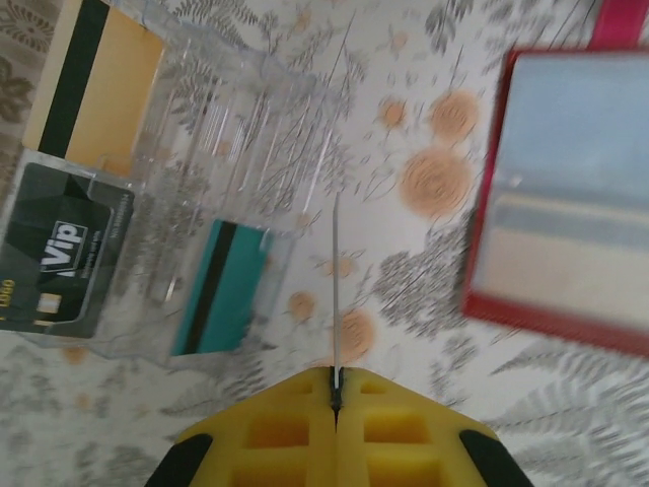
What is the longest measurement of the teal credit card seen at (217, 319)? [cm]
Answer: That's around 8.5 cm.
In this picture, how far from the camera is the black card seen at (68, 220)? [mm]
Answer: I'd say 219 mm.
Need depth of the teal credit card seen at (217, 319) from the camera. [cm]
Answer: 25.2 cm.
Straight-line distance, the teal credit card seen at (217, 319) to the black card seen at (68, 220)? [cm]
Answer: Roughly 10.2 cm.
